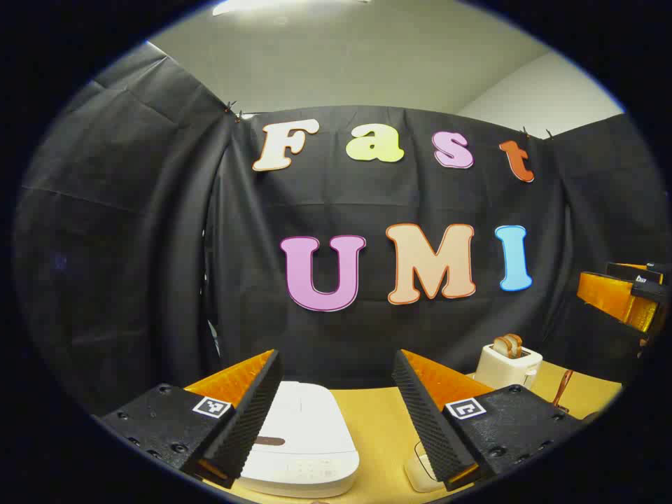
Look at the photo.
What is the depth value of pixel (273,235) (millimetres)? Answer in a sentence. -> In camera coordinates, pixel (273,235) has a depth of 783 millimetres.
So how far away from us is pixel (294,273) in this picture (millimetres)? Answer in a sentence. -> The z-distance from the camera to pixel (294,273) is 742 millimetres.
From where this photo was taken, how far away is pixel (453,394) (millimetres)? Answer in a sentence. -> Pixel (453,394) sits 80 millimetres from the camera.
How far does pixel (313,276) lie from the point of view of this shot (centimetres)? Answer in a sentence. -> Relative to the camera, pixel (313,276) sits at a depth of 75.1 centimetres.
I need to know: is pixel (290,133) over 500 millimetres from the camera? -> yes
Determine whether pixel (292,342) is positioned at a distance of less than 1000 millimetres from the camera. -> yes
